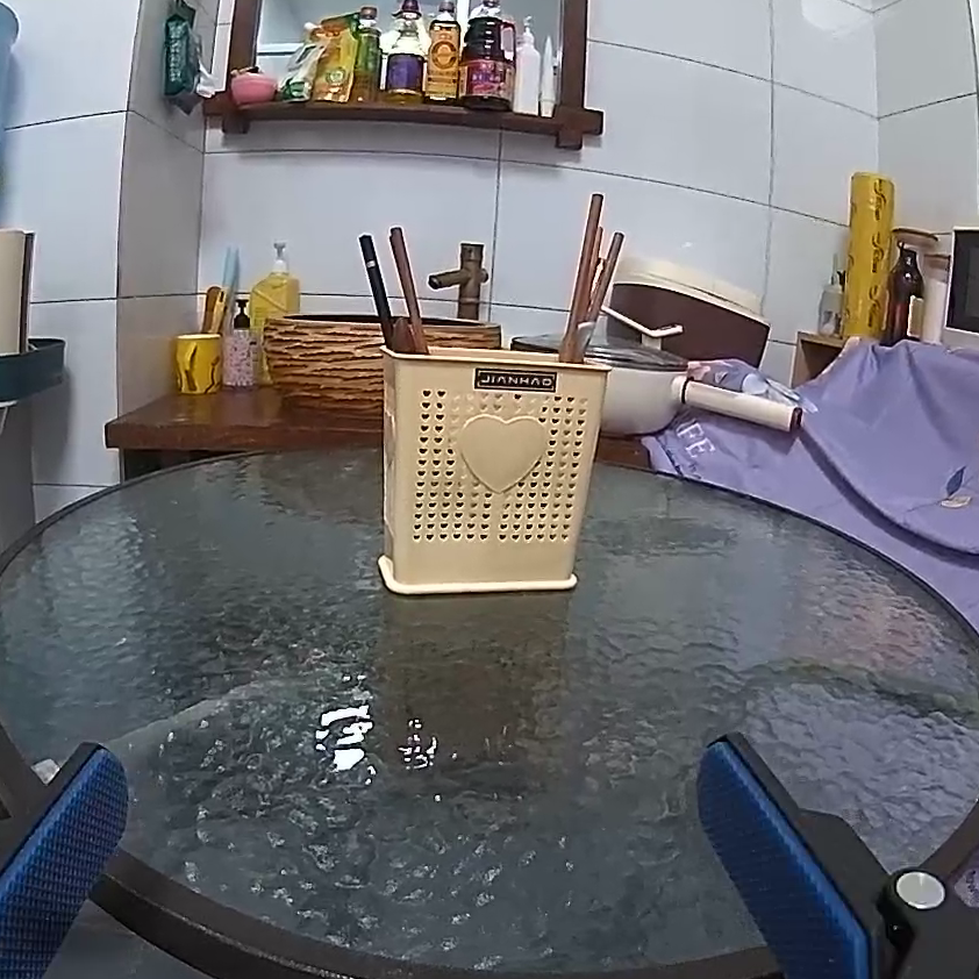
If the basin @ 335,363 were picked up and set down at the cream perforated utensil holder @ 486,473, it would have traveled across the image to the right.
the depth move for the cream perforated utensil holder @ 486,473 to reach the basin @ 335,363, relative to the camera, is farther
